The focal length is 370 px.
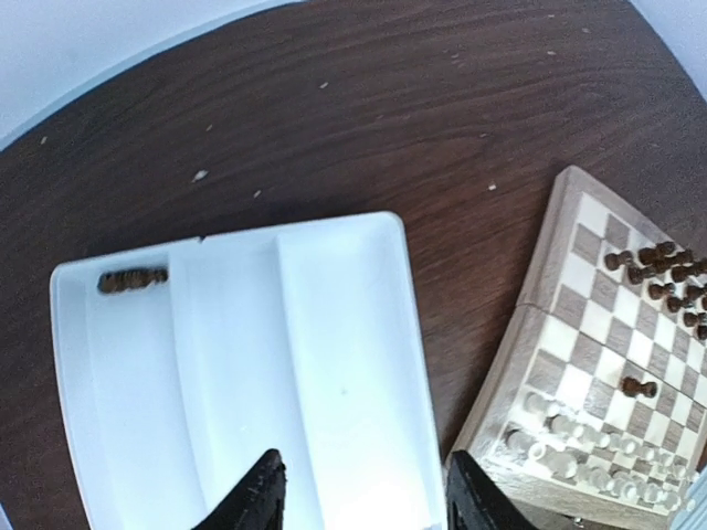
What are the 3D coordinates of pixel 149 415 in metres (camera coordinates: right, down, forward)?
(-0.167, 0.110, 0.245)

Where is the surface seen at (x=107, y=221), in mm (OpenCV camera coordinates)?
(-225, -48, 273)

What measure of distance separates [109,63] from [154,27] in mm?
66

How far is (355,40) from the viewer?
12.92 inches

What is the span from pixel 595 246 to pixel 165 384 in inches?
14.65

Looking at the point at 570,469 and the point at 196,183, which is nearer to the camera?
the point at 570,469

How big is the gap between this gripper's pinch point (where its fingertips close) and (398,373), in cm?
17.9

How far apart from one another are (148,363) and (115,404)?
0.161 feet

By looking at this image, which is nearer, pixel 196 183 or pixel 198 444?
pixel 198 444

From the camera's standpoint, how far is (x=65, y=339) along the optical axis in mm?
220

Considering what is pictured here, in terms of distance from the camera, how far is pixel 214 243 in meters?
0.245

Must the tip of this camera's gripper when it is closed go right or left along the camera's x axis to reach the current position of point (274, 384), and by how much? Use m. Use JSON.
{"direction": "left", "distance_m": 0.066}

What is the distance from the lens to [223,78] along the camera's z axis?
308mm

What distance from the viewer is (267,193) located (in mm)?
289

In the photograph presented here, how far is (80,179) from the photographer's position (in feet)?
0.910

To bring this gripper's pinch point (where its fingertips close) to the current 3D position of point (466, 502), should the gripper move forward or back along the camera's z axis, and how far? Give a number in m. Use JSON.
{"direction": "back", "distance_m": 0.022}

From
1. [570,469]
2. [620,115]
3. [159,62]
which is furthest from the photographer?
[620,115]

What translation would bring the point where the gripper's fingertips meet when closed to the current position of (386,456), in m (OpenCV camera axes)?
(0.016, 0.082, 0.163)

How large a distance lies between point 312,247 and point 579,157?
0.283m

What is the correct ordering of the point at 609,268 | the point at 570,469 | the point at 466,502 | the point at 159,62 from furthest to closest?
the point at 159,62 → the point at 609,268 → the point at 570,469 → the point at 466,502

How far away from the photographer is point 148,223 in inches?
10.87

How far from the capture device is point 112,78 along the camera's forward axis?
300 mm

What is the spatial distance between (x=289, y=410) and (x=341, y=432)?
0.041m

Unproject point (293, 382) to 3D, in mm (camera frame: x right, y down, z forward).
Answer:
(-51, 78, 261)

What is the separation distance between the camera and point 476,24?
35.0cm

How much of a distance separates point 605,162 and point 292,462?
41.4 cm

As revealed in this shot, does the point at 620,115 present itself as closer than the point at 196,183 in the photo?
No
